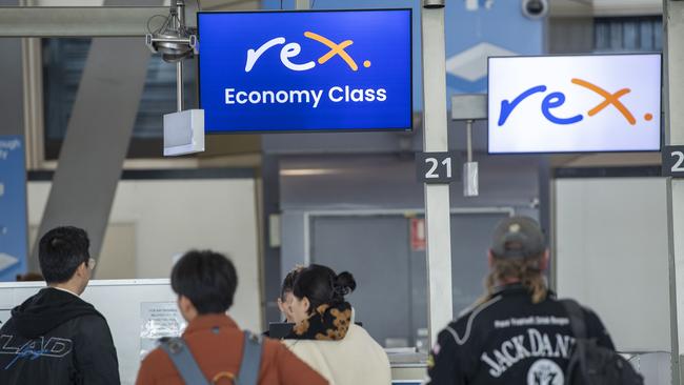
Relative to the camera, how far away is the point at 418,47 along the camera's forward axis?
17503 millimetres

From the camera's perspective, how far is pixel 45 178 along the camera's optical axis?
19032mm

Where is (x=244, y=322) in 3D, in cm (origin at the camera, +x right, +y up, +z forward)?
(-87, -116, 1842)

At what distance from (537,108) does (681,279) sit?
1502mm

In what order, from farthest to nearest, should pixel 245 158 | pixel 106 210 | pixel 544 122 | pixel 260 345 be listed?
pixel 245 158 > pixel 106 210 > pixel 544 122 > pixel 260 345

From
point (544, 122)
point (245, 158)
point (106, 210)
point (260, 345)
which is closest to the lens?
point (260, 345)

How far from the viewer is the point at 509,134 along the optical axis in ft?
38.4

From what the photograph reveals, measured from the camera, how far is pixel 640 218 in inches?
702

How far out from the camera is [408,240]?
17.5 metres

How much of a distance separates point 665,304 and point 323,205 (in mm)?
3037

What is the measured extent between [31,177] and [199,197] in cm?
155

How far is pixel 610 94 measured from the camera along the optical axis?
1188 cm

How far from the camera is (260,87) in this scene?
11.2 m

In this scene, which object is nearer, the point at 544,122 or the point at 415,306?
the point at 544,122

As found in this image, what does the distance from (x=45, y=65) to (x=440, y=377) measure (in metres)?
14.6

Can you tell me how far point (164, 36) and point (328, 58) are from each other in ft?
3.18

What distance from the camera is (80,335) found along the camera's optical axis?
7.31m

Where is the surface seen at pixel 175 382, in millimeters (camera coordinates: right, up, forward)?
(-435, -496, 5411)

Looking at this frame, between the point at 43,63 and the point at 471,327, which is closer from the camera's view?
the point at 471,327

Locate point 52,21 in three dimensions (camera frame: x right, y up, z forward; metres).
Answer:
(-1.61, 0.95, 11.51)

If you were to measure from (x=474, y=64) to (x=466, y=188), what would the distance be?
6775 millimetres

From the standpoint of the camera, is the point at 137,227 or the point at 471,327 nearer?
the point at 471,327

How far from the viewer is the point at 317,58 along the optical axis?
1117 centimetres
